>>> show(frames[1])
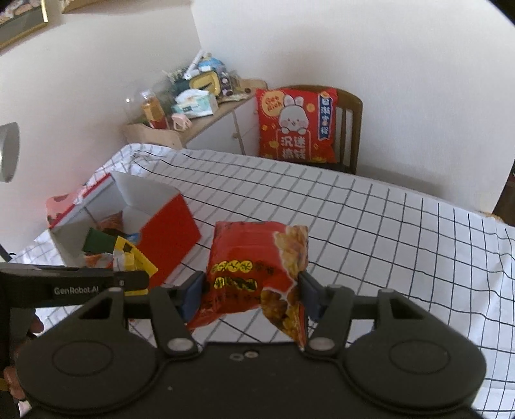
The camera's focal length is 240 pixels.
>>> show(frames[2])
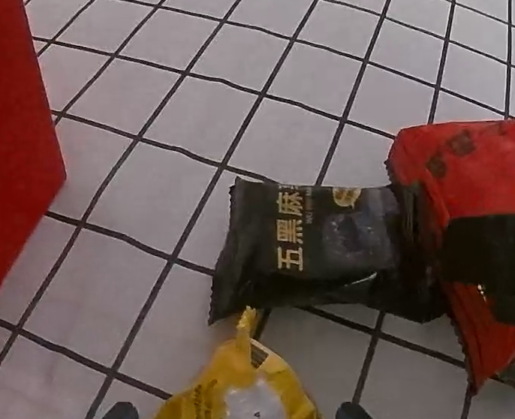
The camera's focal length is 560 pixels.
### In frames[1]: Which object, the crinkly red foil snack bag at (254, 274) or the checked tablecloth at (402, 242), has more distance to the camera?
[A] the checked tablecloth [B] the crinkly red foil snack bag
[A]

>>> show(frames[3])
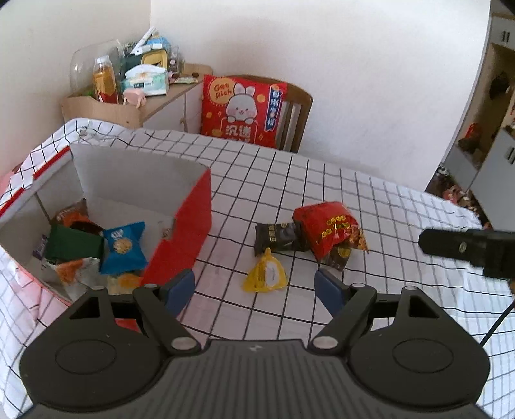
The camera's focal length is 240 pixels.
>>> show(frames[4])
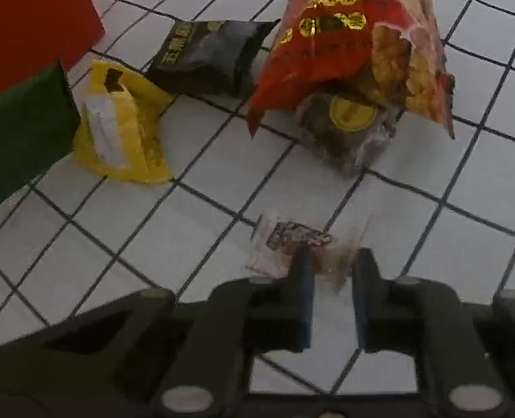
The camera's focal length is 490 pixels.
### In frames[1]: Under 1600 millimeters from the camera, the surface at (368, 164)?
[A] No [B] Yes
[B]

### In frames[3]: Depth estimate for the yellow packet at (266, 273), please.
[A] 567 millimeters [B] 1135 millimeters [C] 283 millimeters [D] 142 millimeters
[C]

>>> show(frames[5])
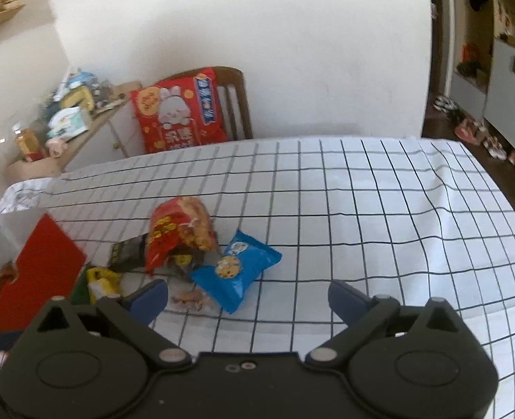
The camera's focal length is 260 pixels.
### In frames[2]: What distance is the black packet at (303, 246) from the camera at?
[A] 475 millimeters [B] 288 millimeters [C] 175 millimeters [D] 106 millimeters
[C]

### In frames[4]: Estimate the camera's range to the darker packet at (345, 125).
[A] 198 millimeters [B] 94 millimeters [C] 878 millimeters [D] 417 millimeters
[A]

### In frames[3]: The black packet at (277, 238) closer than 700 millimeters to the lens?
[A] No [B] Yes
[B]

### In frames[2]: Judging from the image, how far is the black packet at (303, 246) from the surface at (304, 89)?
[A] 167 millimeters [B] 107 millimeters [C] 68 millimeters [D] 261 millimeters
[B]

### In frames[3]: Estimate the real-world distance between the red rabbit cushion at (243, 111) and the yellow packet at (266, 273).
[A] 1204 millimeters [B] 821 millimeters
[B]

